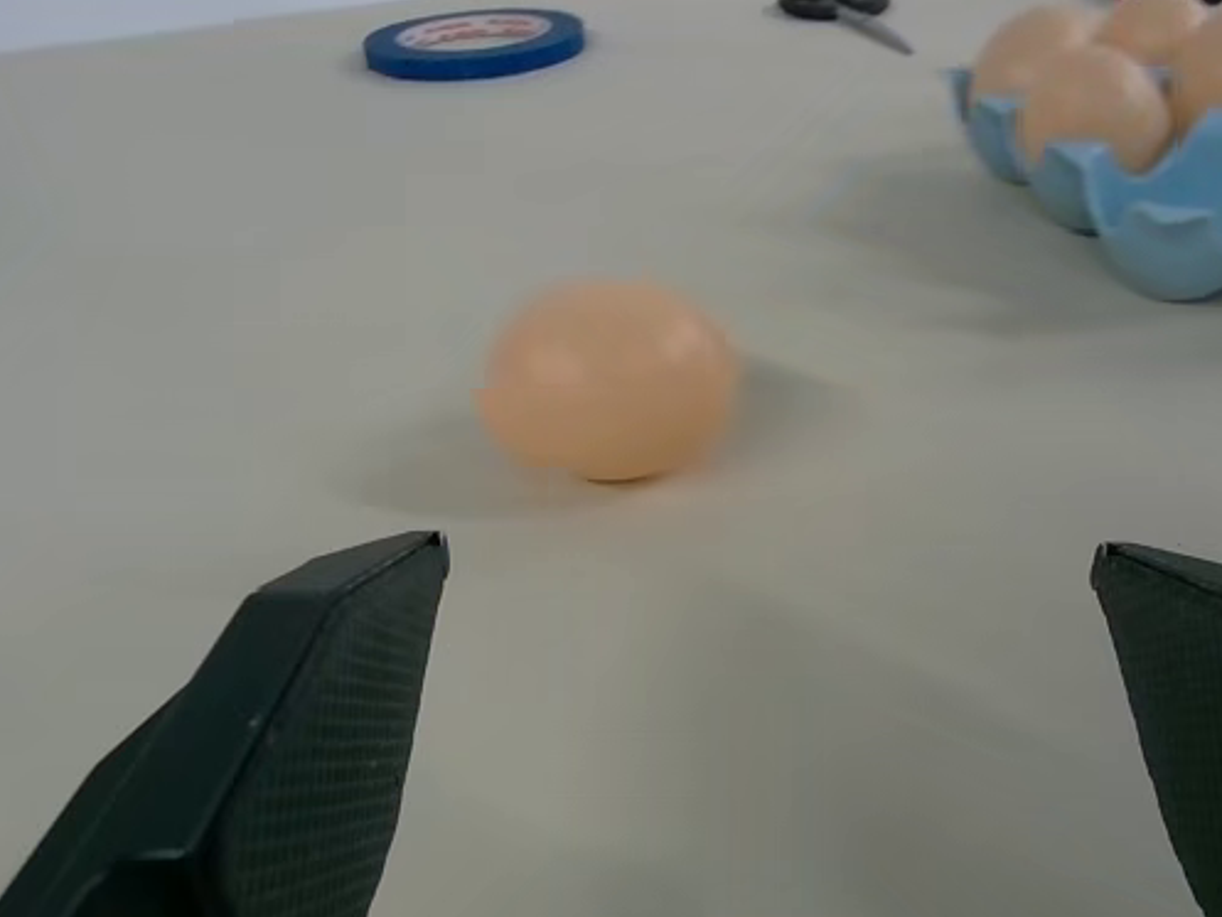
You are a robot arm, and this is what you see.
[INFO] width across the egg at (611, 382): 5 cm
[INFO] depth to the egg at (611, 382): 19 cm
